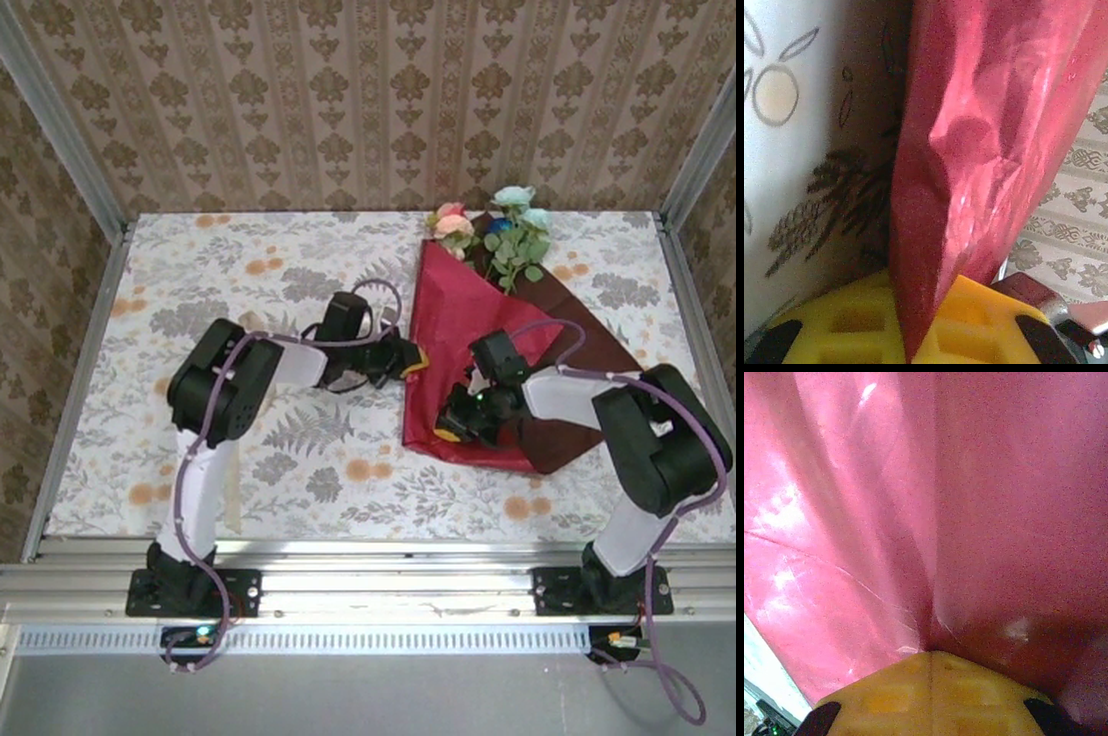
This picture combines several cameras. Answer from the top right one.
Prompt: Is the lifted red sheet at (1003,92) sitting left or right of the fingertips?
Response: Right

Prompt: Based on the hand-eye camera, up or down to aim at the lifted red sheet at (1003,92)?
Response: Up

